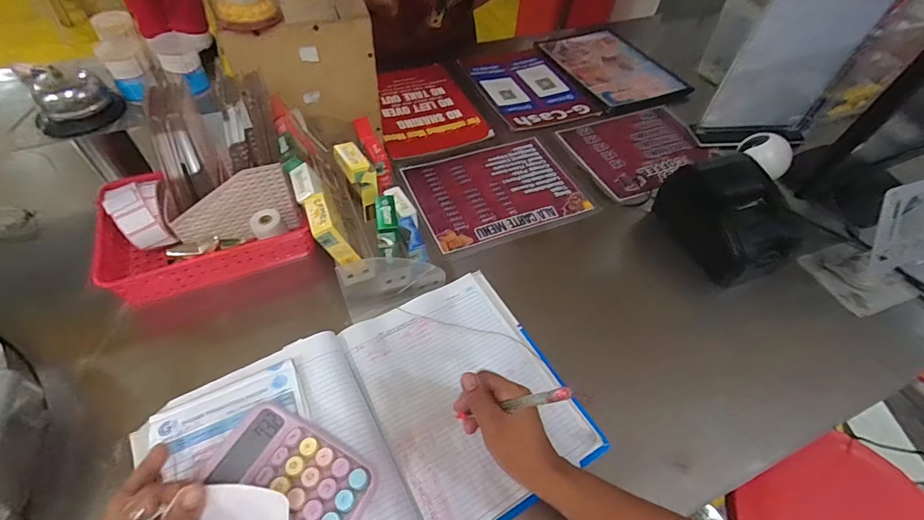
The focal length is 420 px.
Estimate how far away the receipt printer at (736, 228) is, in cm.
64.5
